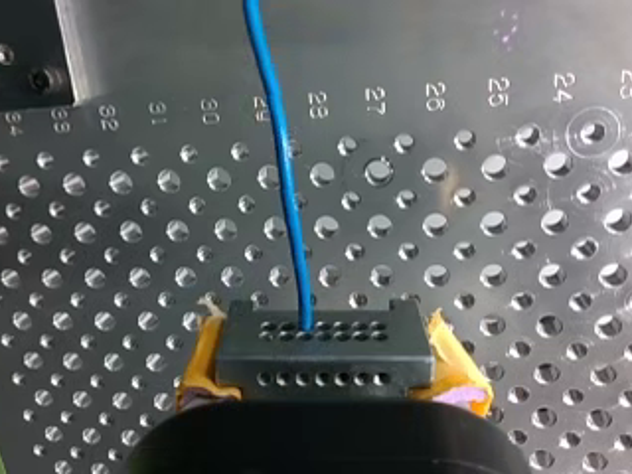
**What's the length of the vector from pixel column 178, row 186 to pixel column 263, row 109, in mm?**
Around 46mm

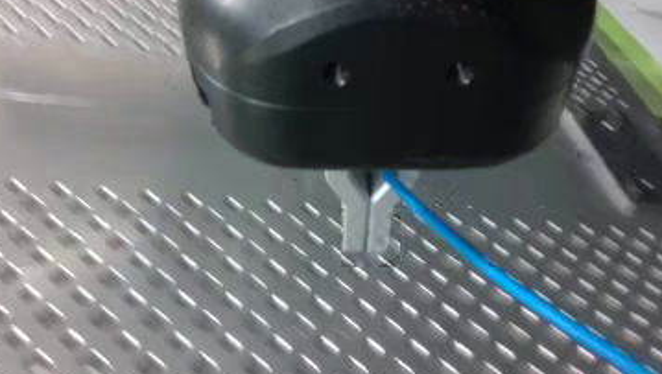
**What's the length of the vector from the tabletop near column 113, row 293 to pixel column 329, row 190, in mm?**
Around 123mm

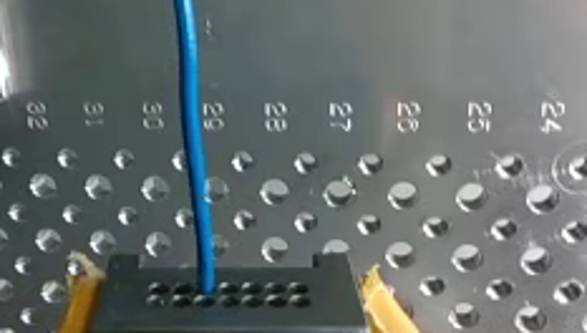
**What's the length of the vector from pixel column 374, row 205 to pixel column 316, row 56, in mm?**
Around 50mm

